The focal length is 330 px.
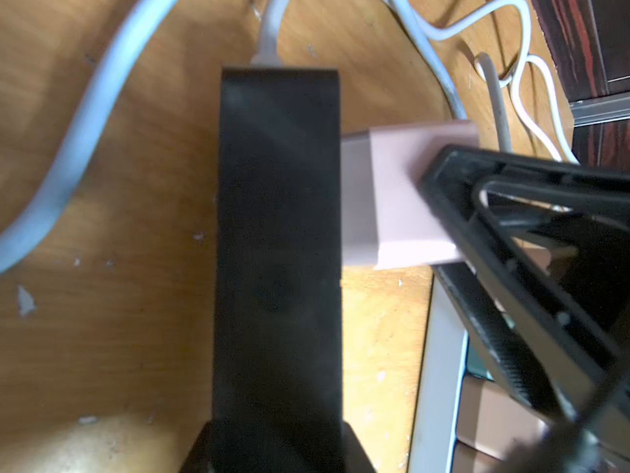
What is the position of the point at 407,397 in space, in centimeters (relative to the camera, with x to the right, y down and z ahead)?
(6.4, 10.7, 24.3)

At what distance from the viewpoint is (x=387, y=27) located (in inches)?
8.12

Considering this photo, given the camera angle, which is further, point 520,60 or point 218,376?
point 520,60

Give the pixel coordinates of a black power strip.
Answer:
[277,206]

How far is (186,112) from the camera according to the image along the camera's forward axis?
0.111 m

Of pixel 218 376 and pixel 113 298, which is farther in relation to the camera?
pixel 113 298

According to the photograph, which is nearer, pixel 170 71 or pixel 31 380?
pixel 31 380

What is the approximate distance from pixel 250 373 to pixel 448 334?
8.07 inches

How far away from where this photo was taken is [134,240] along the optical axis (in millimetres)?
99

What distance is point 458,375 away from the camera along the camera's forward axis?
0.236m

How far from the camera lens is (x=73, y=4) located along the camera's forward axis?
0.086 m

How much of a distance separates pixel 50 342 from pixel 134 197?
0.151ft

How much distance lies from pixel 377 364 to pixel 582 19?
51.7 centimetres

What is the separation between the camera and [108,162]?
9.3 centimetres

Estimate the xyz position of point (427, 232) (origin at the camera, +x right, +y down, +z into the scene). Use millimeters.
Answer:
(35, -1, 112)

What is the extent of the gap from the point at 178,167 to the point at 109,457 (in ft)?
0.300

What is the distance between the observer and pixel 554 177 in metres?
0.107

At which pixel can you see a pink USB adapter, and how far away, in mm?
(379,195), 111 mm

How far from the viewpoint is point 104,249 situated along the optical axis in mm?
93
